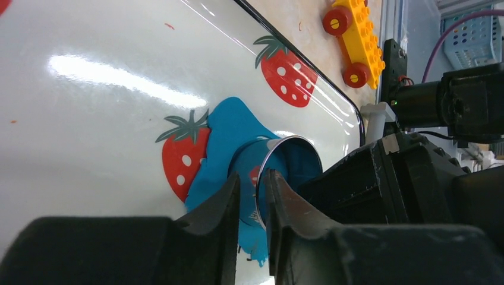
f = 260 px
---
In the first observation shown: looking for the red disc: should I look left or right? right
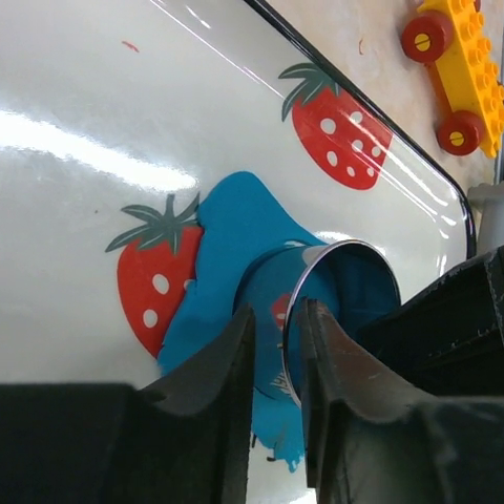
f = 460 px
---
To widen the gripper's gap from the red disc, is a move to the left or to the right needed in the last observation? left
